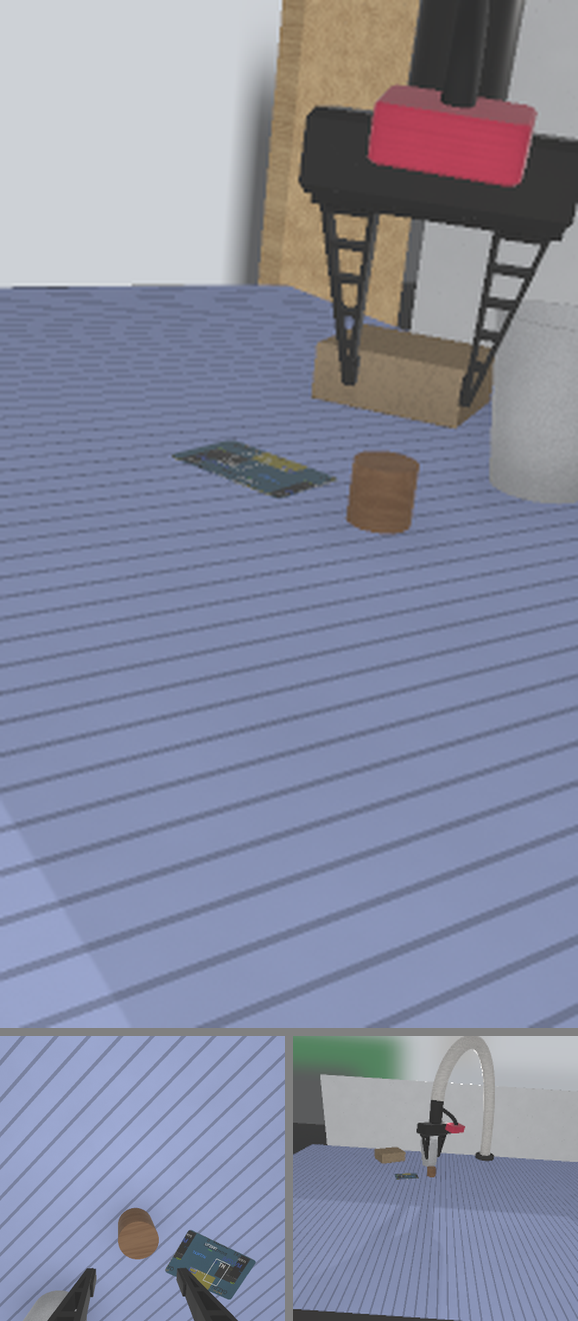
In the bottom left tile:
Is the card left or right of the gripper, and by how much? (Unit: m) Format: JSON Positive means right.
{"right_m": 0.086}

Am I supposed to move up or down in my camera frame to point at the cylinder? Format: JSON
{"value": "up"}

how far do the fingers have to go forward to get to the cylinder
(Unit: m) Format: JSON
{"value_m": 0.036}

How far must you still advance to be level with the card? (Unit: m) Format: JSON
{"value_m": 0.072}

Which side of the fingers is the cylinder on, and how far over? (Unit: m) Format: JSON Count right as positive.
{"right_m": 0.003}

